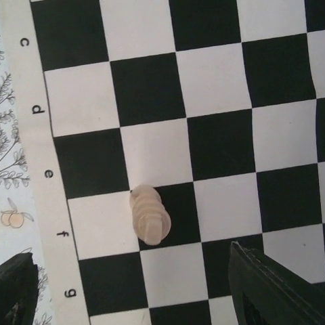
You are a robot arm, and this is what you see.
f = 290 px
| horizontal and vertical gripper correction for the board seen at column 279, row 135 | right by 7.9 cm and up by 1.5 cm |
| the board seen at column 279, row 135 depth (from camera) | 16.7 cm |
